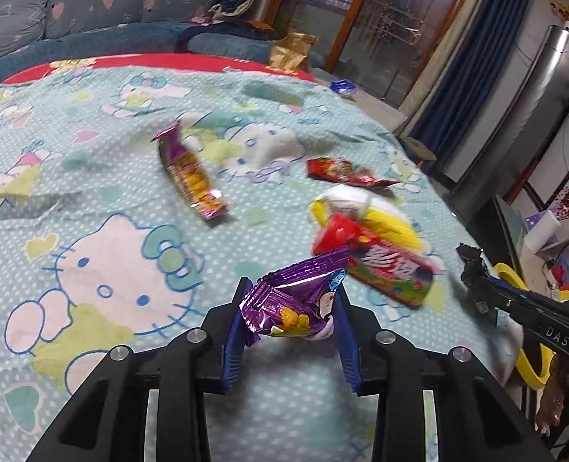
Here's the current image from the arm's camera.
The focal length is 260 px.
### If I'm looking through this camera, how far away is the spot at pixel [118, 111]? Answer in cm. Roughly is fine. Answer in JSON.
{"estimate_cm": 23}

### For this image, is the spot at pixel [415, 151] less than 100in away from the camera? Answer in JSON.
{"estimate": true}

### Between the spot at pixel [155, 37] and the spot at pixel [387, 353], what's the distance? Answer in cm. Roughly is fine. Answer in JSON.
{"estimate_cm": 215}

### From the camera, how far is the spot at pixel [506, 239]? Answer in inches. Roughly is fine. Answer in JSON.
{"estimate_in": 31}

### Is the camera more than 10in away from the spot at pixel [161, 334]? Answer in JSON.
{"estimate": false}

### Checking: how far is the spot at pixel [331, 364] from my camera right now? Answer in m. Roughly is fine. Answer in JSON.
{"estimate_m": 0.13}

